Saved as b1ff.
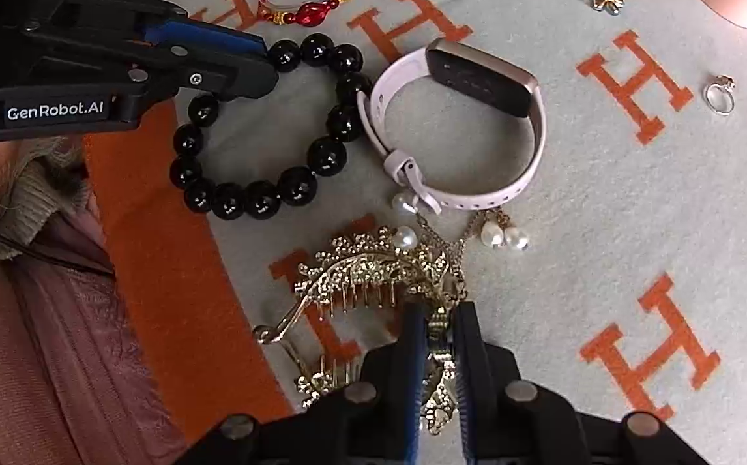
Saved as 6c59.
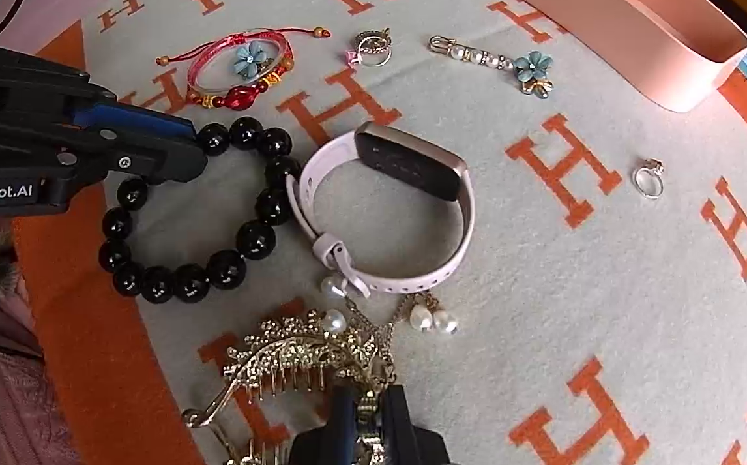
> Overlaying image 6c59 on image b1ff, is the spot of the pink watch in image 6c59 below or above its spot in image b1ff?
Below.
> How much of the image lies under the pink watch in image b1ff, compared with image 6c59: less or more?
More.
